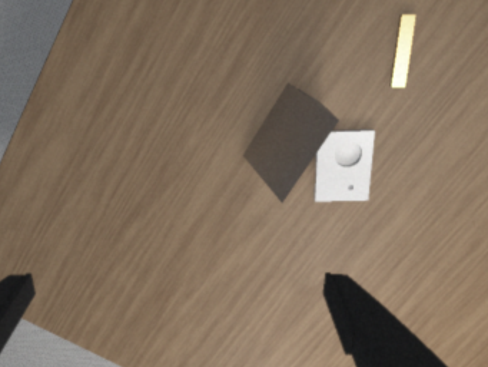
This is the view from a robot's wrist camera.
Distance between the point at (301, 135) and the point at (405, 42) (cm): 17.6 cm
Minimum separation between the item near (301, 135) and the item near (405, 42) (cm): 8.9 cm
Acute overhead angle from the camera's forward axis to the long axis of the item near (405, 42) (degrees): 4°
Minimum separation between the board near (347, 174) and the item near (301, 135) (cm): 1.7 cm
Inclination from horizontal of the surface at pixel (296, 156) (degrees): 63°
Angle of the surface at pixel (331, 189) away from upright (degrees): 90°
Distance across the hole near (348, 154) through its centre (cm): 3.7 cm
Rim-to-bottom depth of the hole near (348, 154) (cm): 0.8 cm
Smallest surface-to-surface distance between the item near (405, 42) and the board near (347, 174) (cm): 5.9 cm
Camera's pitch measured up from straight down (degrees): 22°
